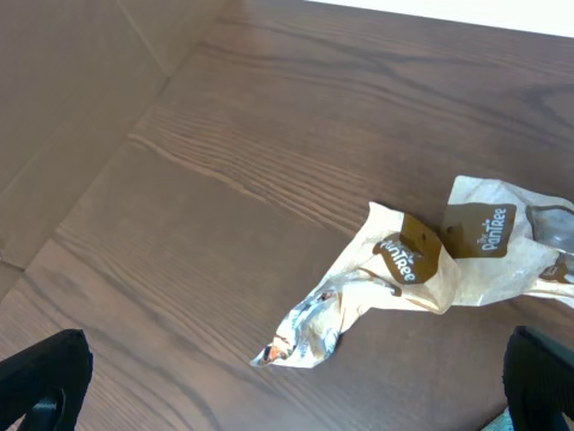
Could you estimate how far pixel (14, 180) is from the camera? In centimetres, please. Format: JSON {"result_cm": 50.4}
Could you estimate how far pixel (471, 198) is from the camera? In centimetres, please. Format: JSON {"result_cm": 41.8}
Could you estimate how far pixel (110, 115) is from the camera? In centimetres, please. Format: JSON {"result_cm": 58.7}
